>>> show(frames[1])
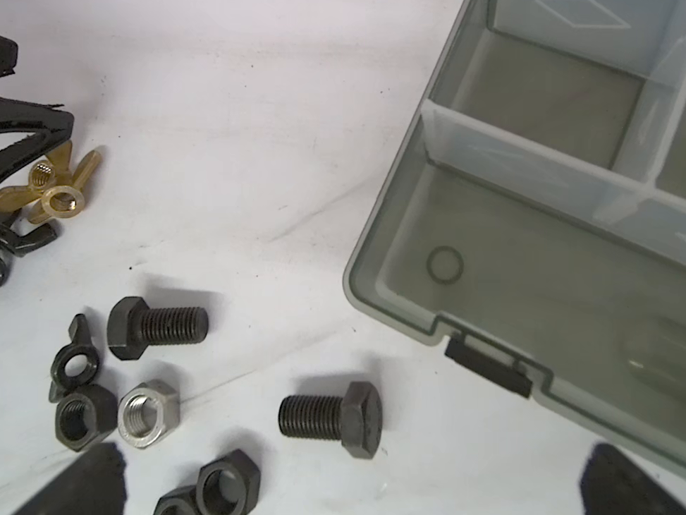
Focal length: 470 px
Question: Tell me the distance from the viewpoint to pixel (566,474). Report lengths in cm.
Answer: Pixel (566,474) sits about 18.9 centimetres away.

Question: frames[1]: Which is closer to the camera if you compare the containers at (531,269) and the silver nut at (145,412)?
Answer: That's the containers.

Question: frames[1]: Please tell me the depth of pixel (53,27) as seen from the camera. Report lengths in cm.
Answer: That's 27.6 centimetres.

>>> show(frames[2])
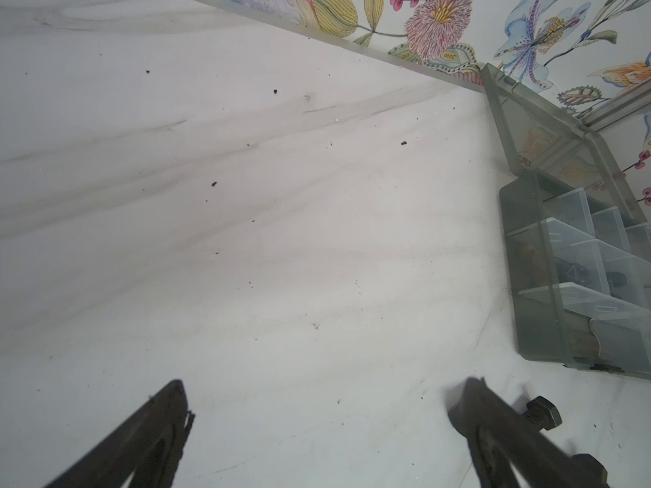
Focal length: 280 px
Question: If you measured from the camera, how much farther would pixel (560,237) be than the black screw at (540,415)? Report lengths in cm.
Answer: Something like 5.5 centimetres.

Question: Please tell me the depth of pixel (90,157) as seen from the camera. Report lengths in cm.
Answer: I'd estimate 18.2 centimetres.

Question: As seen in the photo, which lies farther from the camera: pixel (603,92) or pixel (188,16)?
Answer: Pixel (603,92) is further away.

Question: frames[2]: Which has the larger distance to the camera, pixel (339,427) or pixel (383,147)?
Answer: I'd go with pixel (383,147).

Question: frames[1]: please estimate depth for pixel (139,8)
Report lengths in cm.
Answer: About 26.3 centimetres.

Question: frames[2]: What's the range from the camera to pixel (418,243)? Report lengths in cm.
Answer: It's 27.7 centimetres away.

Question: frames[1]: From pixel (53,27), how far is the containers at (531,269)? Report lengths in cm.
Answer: Roughly 29.6 centimetres.

